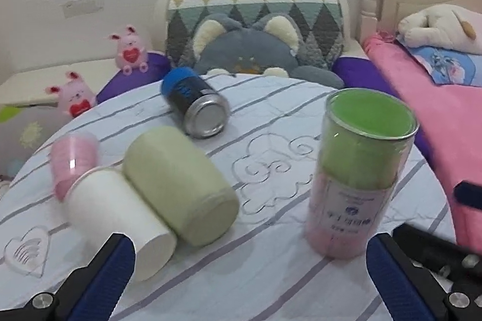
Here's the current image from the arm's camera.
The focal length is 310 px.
With the white paper cup @ (102, 206) as the destination, does the blue can @ (201, 110) travel closer to the camera or farther from the camera? closer
With the blue can @ (201, 110) as the destination, does the green cup @ (358, 195) travel closer to the camera or farther from the camera? farther
in this photo, which way does the green cup @ (358, 195) have to slide to end up at the pink cup @ (75, 152): right or left? left
Should the white paper cup @ (102, 206) go down or up in the frame in order to reach the pink cup @ (75, 152)? up
In screen terms, is the green cup @ (358, 195) up or down from the blue can @ (201, 110)? down
